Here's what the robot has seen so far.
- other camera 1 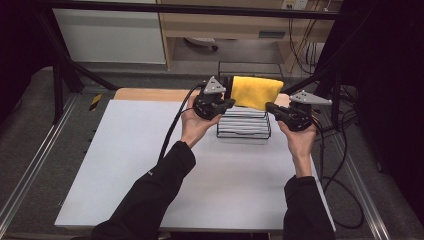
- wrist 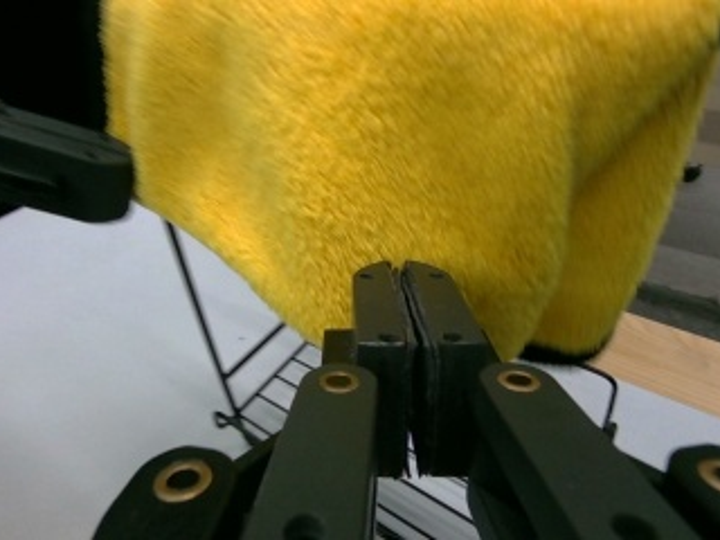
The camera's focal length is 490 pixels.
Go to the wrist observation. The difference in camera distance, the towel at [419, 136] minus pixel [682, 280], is -1210 mm.
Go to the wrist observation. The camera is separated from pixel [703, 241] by 1453 mm.
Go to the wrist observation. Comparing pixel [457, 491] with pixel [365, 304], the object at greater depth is pixel [457, 491].
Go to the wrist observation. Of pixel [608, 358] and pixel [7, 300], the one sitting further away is pixel [7, 300].
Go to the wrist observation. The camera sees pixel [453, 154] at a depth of 124 mm.
